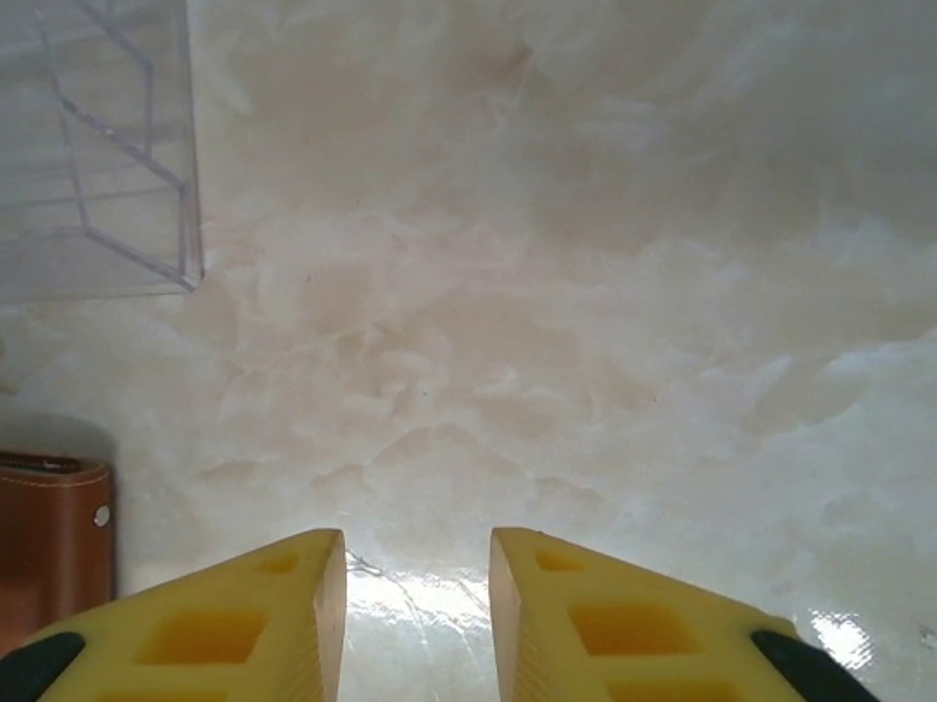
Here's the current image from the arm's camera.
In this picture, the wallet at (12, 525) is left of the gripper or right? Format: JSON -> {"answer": "left"}
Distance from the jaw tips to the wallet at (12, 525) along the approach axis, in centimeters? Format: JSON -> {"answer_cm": 9.6}
